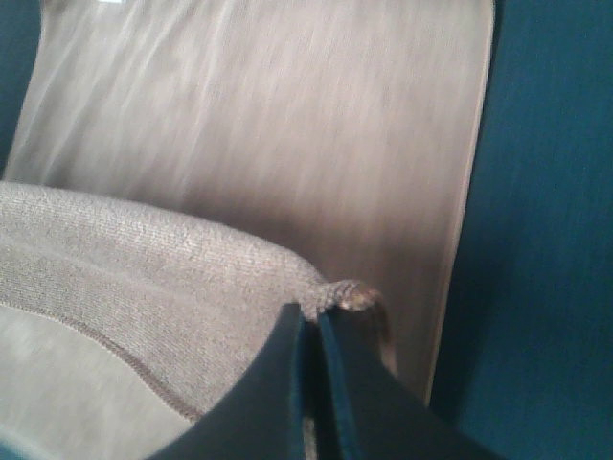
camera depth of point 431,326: 22.1 cm
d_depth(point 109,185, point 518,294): 10.0 cm
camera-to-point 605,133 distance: 20.6 cm
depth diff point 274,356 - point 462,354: -12.2 cm
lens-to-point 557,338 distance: 19.8 cm
